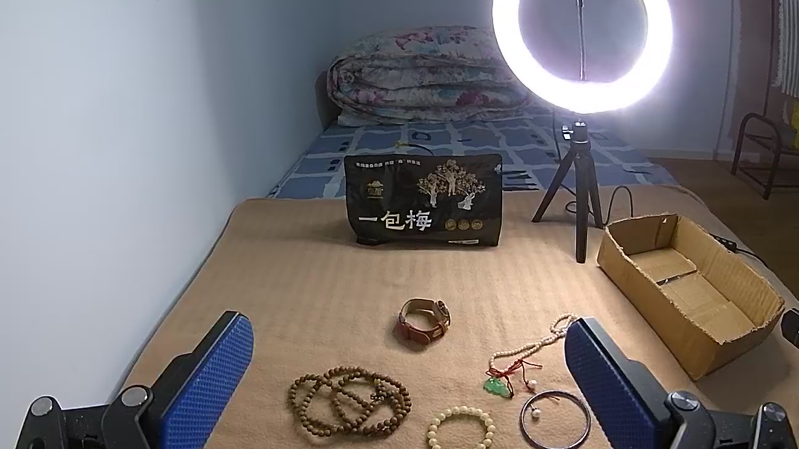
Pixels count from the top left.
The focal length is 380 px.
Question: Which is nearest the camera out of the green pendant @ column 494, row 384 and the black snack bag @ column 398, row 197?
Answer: The green pendant, it seems.

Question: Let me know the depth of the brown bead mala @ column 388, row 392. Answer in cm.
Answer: Estimated at 34.1 cm.

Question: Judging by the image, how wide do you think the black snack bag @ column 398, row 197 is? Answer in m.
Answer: About 0.128 m, judging by the image.

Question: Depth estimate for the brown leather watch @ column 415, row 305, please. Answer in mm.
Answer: The camera is 451 mm from the brown leather watch @ column 415, row 305.

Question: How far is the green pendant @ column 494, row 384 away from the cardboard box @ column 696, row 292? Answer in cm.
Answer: Just about 33.1 cm.

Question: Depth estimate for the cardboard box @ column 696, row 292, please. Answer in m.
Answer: Roughly 0.408 m.

